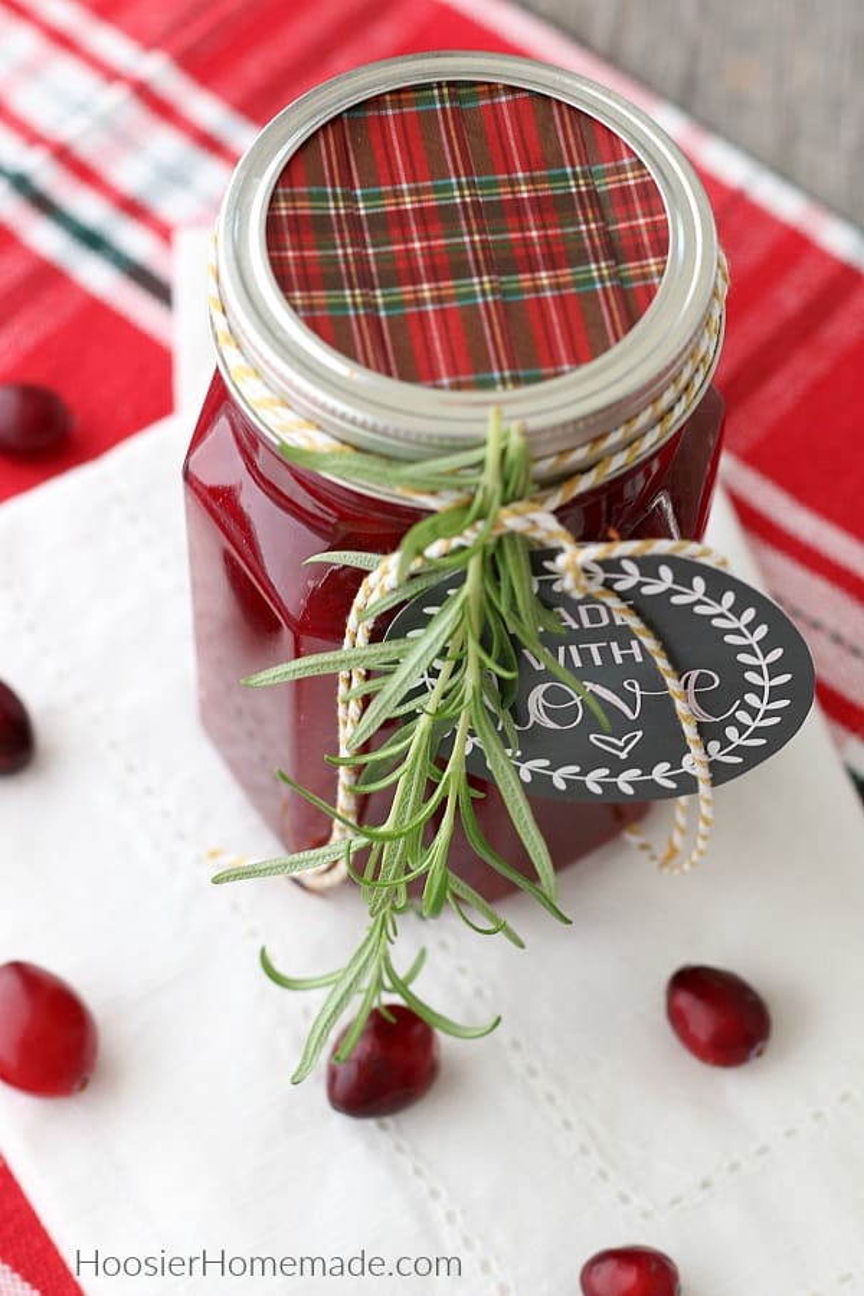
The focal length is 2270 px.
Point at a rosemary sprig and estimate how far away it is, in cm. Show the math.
Location: (426, 722)
Edge pixels: (346, 1056), (496, 411)
Size in pixels = √((496 - 346)² + (1056 - 411)²) = 662 px
Real size ≈ 9.4 cm
Depth = focal length · real size / size in pixels = 2270 · 9.4 / 662 = 32.2 cm
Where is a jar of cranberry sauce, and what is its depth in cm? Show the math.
Location: (415, 359)
Edge pixels: (259, 808), (553, 71)
Size in pixels = √((553 - 259)² + (808 - 71)²) = 793 px
Real size ≈ 11.3 cm
Depth = focal length · real size / size in pixels = 2270 · 11.3 / 793 = 32.3 cm
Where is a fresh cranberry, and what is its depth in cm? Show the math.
Location: (385, 1064)
Edge pixels: (337, 1110), (426, 1024)
Size in pixels = √((426 - 337)² + (1110 - 1024)²) = 124 px
Real size ≈ 2.0 cm
Depth = focal length · real size / size in pixels = 2270 · 2.0 / 124 = 36.6 cm
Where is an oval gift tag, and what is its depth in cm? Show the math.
Location: (632, 691)
Edge pixels: (425, 686), (811, 666)
Size in pixels = √((811 - 425)² + (686 - 666)²) = 387 px
Real size ≈ 5.7 cm
Depth = focal length · real size / size in pixels = 2270 · 5.7 / 387 = 33.4 cm
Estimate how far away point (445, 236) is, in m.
0.320
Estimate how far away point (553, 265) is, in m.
0.320
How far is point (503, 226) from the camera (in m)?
0.323
